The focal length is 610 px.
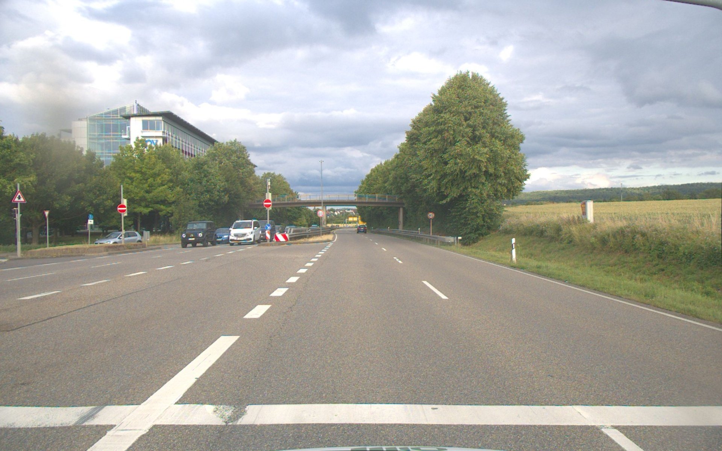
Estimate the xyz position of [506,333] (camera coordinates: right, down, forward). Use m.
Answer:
(2.01, 1.54, 8.73)

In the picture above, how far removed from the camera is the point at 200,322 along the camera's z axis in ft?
31.1

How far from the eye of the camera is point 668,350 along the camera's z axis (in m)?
7.53

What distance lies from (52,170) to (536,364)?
191 feet

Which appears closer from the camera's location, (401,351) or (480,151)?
(401,351)

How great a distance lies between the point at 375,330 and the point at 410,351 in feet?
4.82

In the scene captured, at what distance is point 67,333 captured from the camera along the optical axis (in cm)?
850

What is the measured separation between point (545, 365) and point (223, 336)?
4.19 meters

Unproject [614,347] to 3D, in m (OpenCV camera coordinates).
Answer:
(3.15, 1.52, 7.72)

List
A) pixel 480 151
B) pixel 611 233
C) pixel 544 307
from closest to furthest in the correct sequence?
1. pixel 544 307
2. pixel 611 233
3. pixel 480 151

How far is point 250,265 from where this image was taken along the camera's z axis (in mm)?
22481

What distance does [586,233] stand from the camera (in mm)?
28693

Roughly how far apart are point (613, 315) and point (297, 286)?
7389 millimetres

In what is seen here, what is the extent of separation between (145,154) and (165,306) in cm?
7281

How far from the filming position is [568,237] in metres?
29.9

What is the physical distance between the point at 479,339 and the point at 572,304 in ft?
14.4

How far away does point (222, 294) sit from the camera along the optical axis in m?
13.4

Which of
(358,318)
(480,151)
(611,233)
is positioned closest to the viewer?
(358,318)

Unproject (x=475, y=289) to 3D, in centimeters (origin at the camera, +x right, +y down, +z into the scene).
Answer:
(262, 156, 1467)

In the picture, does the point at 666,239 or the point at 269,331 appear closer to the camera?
the point at 269,331

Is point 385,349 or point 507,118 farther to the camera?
point 507,118

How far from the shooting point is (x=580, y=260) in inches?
1021

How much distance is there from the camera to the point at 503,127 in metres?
49.4
